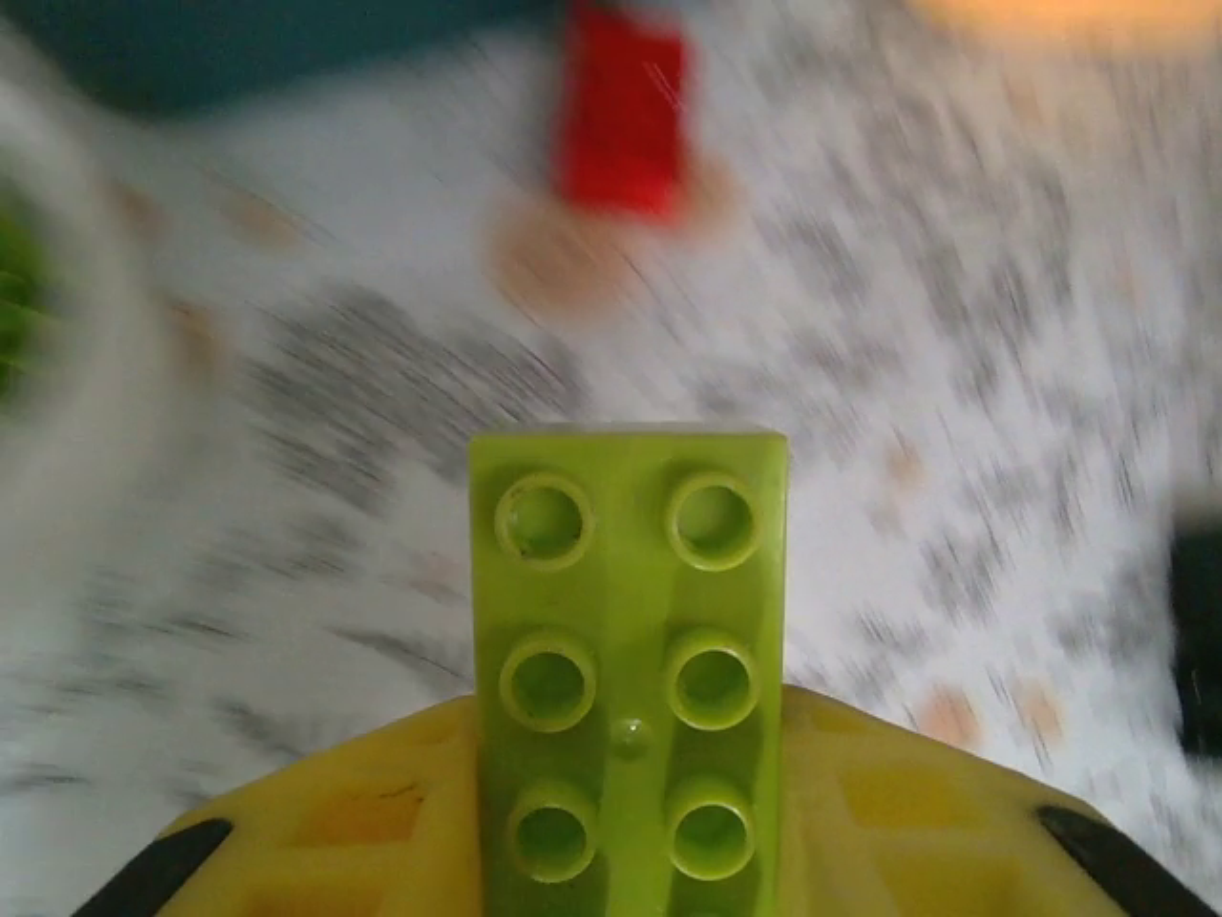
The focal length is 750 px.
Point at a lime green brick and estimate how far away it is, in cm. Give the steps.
Location: (631, 549)
Opposite edges: (478, 672), (779, 672)
Span in pixels = 779 - 478 = 301 px
Physical span ≈ 3.1 cm
Distance from the camera = focal length · physical span / span in pixels = 750 · 3.1 / 301 = 7.7 cm
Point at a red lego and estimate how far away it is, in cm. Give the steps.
Location: (621, 161)
Opposite edges: (564, 104), (682, 116)
Span in pixels = √((682 - 564)² + (116 - 104)²) = 119 px
Physical span ≈ 3.1 cm
Distance from the camera = focal length · physical span / span in pixels = 750 · 3.1 / 119 = 19.5 cm
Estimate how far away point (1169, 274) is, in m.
0.232
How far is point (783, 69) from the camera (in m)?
0.228
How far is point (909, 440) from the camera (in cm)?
20.9
